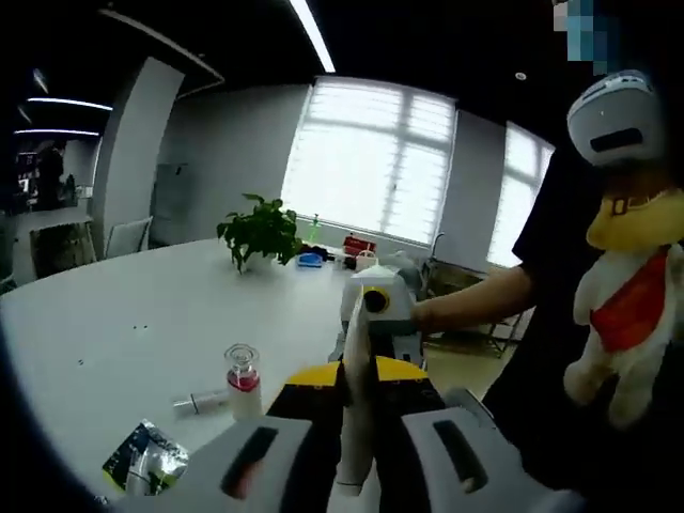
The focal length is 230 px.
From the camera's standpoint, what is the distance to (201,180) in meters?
2.48

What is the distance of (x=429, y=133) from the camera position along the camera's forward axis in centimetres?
211.7

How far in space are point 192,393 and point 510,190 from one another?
298.8 centimetres

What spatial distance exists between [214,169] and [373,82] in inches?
89.63

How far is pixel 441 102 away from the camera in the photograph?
200.4cm

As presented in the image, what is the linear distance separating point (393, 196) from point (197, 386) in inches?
92.48

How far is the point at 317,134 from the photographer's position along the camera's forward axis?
90.67 inches

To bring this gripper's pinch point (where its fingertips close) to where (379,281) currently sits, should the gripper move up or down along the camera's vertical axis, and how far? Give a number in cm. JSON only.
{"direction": "up", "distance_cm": 2.6}

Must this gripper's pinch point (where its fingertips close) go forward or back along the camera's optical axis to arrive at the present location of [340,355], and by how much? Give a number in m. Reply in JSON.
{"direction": "forward", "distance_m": 0.078}

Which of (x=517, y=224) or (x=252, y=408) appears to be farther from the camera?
(x=517, y=224)

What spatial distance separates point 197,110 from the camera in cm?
234.2

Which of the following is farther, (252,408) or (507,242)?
(507,242)

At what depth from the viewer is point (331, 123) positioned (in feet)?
7.41

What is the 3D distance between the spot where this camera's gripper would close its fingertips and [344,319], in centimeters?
10.4

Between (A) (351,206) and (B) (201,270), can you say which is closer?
(B) (201,270)

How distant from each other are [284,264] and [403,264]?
86.8 centimetres

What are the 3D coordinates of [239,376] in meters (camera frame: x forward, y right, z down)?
(0.228, -0.133, 0.151)

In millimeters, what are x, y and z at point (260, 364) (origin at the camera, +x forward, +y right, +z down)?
(428, -190, 241)

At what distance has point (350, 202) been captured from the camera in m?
2.41

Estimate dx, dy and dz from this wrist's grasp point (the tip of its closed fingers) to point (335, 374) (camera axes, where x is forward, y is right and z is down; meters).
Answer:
(-0.032, -0.003, 0.004)

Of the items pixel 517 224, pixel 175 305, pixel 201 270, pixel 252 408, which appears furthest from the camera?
pixel 517 224

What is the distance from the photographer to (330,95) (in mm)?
2188

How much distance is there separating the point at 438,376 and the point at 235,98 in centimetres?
398.6

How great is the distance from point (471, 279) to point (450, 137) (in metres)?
1.58

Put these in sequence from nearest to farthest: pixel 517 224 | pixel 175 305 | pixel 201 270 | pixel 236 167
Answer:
pixel 175 305 → pixel 201 270 → pixel 517 224 → pixel 236 167

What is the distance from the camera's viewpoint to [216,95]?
7.490 ft

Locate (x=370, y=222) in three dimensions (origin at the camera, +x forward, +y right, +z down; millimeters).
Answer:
(2423, 256, -354)
